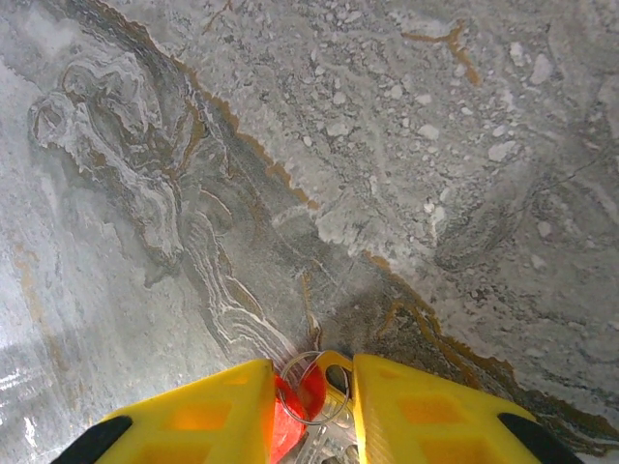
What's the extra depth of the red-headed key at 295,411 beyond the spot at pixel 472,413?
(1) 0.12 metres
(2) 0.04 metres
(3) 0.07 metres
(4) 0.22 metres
(2) 0.04 metres
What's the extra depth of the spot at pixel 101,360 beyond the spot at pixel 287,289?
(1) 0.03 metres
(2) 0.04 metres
(2) 0.04 metres
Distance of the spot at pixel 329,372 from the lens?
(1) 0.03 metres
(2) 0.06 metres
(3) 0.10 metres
(3) 0.10 metres
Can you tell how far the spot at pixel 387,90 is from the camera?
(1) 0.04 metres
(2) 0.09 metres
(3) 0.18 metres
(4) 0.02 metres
(2) 0.09 metres
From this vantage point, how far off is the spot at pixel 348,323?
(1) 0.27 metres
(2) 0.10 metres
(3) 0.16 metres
(2) 0.10 metres
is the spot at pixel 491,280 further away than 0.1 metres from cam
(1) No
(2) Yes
(1) No
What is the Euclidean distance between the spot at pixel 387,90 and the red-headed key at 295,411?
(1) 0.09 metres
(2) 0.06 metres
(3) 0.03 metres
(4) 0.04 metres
(1) 0.09 metres
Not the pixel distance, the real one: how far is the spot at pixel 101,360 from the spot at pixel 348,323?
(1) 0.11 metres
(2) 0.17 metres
(1) 0.11 metres
